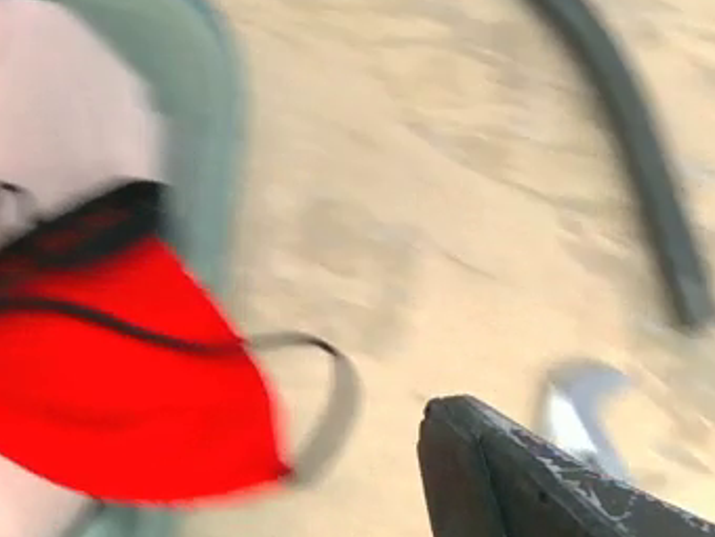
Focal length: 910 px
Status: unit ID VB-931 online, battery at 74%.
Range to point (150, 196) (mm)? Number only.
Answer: 361
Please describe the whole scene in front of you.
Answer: A blurry view looks down on a tan, mottled surface. On the left, a bright red item with black trim and a thin dark strap lies over something pale pink, next to a muted green curved edge. A dark curved strip is at the upper right, and a shiny silver curved piece sits near a dark, scuffed part at the lower right.
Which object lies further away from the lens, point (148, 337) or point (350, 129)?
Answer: point (350, 129)
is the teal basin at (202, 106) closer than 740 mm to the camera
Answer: yep
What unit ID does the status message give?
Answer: VB-931
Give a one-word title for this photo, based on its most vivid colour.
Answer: Red
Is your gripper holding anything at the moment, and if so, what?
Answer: Nothing that can be seen
